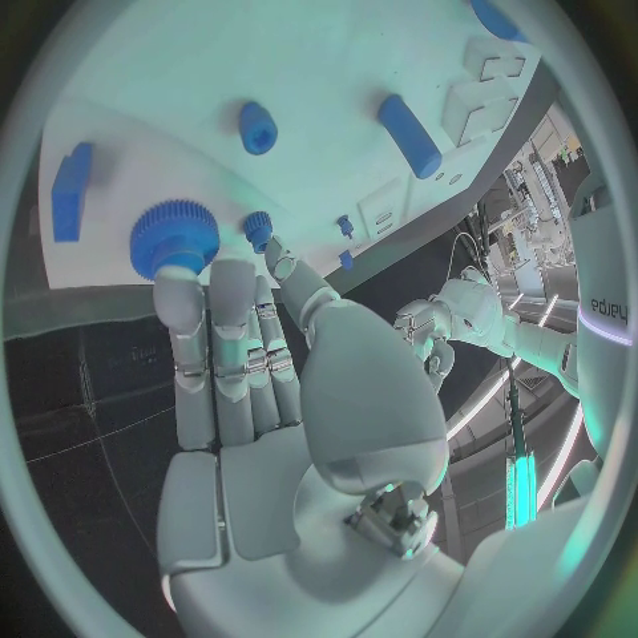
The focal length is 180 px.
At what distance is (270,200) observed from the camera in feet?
0.35

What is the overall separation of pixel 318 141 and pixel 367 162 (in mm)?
50

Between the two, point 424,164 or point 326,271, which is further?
point 326,271

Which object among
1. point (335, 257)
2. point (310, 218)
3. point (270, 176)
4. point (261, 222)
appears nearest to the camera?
point (270, 176)

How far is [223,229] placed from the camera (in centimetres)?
10.8

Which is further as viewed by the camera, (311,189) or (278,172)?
(311,189)

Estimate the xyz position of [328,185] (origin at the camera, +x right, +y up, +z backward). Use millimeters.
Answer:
(12, 78, -118)

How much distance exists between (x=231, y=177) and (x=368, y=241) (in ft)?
0.79

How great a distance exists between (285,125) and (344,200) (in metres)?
0.09

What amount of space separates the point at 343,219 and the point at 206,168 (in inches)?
5.53

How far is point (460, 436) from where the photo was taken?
7.409 feet

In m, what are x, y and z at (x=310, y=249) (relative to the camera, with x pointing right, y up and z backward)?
(-0.003, 0.066, -0.207)

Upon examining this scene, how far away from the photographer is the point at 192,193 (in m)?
0.07

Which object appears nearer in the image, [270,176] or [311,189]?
[270,176]

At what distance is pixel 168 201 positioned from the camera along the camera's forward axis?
0.07 meters

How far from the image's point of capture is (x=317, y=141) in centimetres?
7.8

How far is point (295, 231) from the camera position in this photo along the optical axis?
0.520ft

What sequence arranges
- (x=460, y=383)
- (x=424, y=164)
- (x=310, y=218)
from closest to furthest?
(x=424, y=164)
(x=310, y=218)
(x=460, y=383)

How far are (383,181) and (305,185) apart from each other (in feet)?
0.26

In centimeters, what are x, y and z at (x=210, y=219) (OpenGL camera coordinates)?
(-5.8, 4.5, -8.7)

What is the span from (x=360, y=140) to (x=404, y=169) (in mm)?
73

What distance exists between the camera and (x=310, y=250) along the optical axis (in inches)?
8.22

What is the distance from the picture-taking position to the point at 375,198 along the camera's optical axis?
6.32 inches
